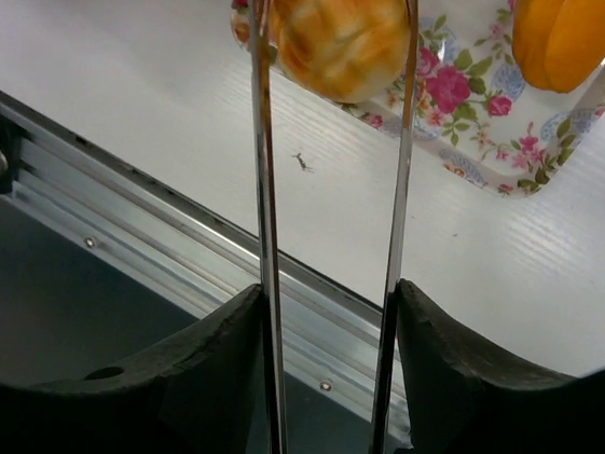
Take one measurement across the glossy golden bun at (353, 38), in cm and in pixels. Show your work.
Actual span ≈ 6.6 cm
Edges: (275, 38), (409, 38)
Span in the image = 409 - 275 = 134 px
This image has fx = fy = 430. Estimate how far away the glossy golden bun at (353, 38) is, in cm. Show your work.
Depth = focal length · actual span / span in the image = 430 · 6.6 / 134 = 21.2 cm
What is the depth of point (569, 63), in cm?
17.6
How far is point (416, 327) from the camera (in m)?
0.101
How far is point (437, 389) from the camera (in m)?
0.078
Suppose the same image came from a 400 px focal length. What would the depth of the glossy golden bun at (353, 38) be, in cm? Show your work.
Depth = focal length · actual span / span in the image = 400 · 6.6 / 134 = 19.7 cm
